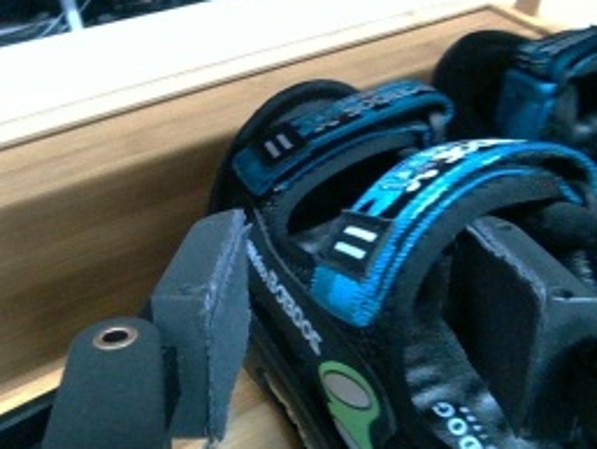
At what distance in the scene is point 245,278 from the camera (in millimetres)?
95

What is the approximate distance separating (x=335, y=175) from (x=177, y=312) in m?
0.083

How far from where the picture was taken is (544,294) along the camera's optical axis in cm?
6.9

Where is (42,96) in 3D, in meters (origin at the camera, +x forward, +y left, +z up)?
(0.309, 0.157, 0.078)

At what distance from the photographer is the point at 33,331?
182mm

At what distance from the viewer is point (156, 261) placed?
20.4cm

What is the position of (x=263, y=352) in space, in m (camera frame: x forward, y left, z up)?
(0.132, 0.009, -0.033)

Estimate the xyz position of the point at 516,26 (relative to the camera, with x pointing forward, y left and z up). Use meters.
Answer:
(0.351, -0.155, 0.140)

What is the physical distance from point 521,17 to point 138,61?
0.888 ft

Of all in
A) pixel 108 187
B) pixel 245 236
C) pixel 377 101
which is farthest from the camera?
pixel 108 187

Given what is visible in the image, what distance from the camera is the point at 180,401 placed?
0.073m

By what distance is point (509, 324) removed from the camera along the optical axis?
7.7cm

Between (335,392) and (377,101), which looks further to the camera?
(377,101)

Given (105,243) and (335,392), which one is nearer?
(335,392)

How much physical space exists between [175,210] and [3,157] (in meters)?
0.104

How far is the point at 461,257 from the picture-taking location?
0.092 m

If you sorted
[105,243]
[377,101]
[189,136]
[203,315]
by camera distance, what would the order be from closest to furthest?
[203,315] < [377,101] < [105,243] < [189,136]

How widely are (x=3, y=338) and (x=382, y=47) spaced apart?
0.270m

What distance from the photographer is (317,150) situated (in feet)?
0.467

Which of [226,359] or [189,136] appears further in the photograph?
[189,136]

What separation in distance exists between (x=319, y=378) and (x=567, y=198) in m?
0.065

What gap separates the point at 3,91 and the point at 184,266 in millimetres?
309

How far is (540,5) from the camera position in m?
0.352
